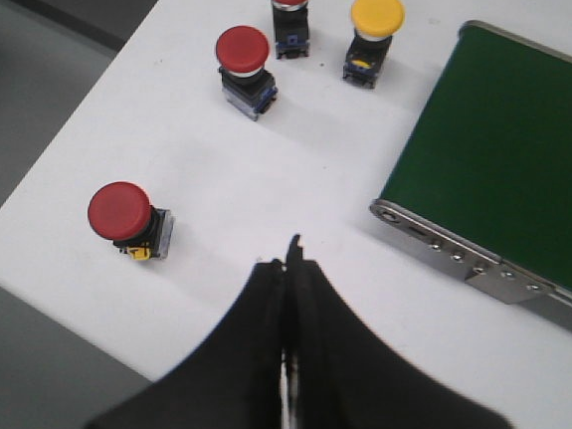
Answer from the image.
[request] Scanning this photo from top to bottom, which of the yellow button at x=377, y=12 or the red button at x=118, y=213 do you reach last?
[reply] The red button
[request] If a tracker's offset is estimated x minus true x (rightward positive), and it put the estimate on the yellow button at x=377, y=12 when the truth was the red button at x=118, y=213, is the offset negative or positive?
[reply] Positive
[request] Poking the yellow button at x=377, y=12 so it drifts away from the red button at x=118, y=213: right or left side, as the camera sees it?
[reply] Left
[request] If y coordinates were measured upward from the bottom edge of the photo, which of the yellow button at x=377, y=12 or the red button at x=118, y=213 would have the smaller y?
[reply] The red button
